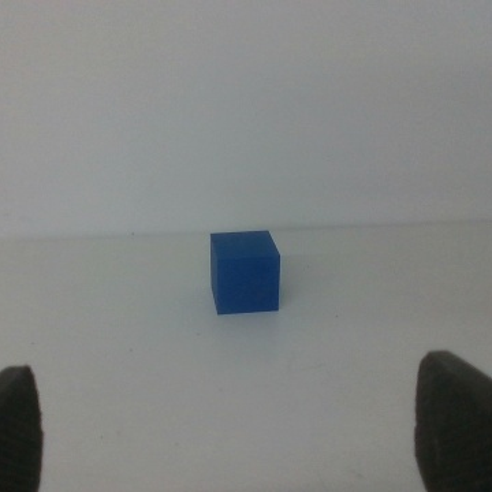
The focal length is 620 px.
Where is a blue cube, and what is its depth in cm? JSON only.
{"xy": [245, 254], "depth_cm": 48.7}
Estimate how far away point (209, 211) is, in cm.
65.3
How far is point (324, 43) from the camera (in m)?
0.586
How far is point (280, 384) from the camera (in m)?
0.422
